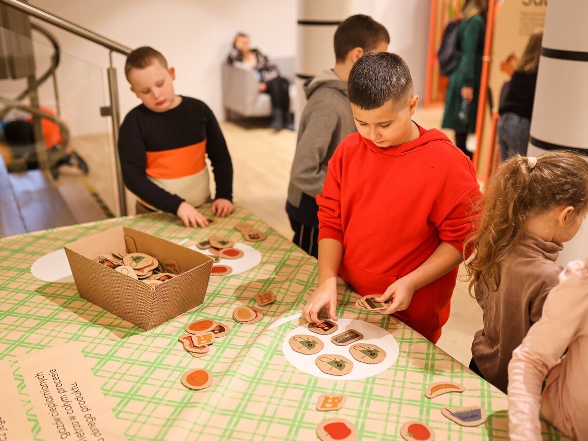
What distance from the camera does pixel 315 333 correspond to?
1312 millimetres

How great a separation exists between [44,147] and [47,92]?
18.0 inches

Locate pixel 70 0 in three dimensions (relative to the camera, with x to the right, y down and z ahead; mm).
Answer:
(-2283, -2251, 5971)

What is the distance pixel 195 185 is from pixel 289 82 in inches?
191

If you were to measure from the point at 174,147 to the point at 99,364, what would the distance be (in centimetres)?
101

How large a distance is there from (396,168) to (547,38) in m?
1.13

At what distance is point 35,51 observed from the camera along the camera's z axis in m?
3.27

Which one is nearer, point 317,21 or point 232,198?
point 232,198

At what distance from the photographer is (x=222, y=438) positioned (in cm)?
101

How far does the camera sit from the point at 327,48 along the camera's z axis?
13.0 feet

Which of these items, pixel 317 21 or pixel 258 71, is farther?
pixel 258 71

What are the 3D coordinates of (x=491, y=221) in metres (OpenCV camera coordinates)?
(0.39, 0.00, 1.18)

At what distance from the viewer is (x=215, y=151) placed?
224 centimetres

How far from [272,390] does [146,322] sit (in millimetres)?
378

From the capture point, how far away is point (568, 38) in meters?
2.02

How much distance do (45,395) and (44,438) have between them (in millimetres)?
130

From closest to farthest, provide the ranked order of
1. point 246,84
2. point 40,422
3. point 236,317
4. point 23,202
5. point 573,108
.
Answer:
1. point 40,422
2. point 236,317
3. point 573,108
4. point 23,202
5. point 246,84

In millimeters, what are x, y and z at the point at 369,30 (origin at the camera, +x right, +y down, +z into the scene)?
(256, -642, 1985)

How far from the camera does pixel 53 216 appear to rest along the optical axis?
3.38 m

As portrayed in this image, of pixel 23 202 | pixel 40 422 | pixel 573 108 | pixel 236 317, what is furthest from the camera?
pixel 23 202

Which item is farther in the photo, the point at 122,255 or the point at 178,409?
the point at 122,255

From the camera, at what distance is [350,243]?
1.51m

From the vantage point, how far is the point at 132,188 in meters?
2.03
